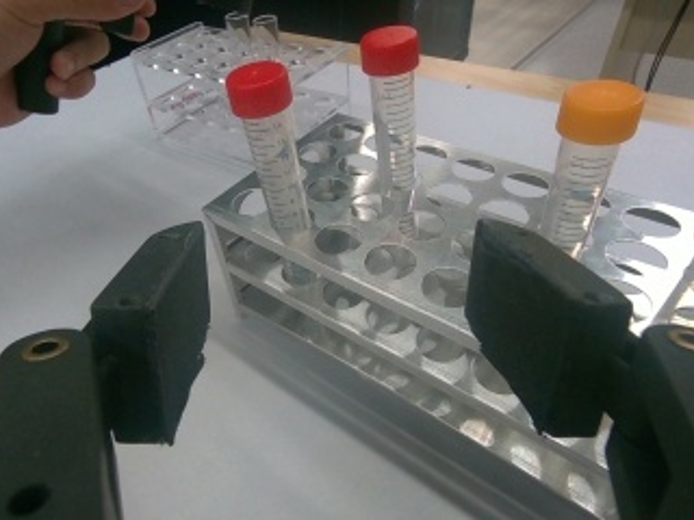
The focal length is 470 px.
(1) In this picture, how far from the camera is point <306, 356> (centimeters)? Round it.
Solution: Roughly 23 centimeters.
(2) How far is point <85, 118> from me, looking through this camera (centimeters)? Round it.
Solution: Maybe 44 centimeters.
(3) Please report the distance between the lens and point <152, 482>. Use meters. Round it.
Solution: The camera is 0.19 meters from point <152, 482>.
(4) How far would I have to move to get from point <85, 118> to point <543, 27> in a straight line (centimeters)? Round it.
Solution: Best guess: 269 centimeters.
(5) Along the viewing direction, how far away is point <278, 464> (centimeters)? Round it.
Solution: About 19 centimeters from the camera.
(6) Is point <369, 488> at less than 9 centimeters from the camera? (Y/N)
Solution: N
